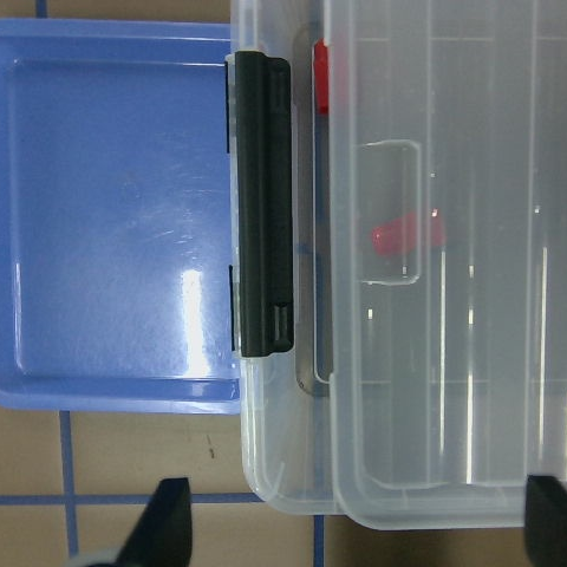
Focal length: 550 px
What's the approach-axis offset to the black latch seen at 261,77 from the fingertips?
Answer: about 17.2 cm
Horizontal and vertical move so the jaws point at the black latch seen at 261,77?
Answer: 4.5 cm to the left, then 16.1 cm up
